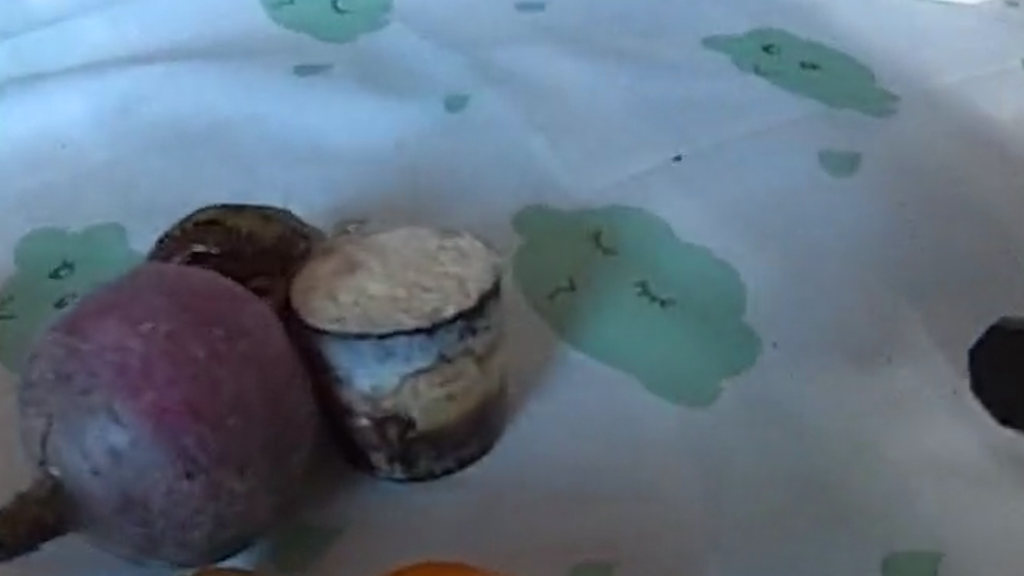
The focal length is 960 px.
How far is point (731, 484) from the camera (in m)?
0.165
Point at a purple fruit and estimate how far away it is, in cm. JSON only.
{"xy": [171, 420], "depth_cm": 13.3}
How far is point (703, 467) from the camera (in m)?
0.168
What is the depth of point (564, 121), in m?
0.250
